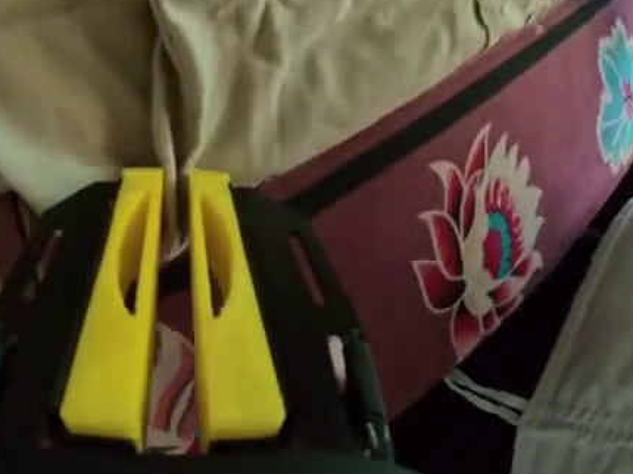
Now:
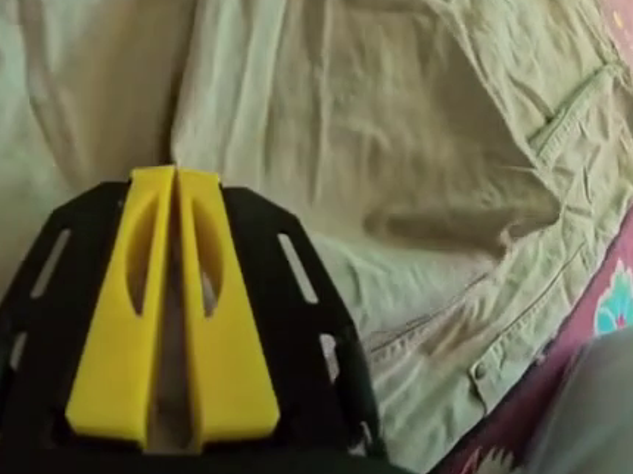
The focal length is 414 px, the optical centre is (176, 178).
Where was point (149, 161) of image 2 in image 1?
out of view
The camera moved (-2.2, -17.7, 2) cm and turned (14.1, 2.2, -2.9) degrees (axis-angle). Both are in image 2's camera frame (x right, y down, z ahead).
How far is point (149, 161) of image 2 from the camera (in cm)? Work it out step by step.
Same point in image 1: out of view, so can't triangulate
Estimated depth ~ 20.4 cm
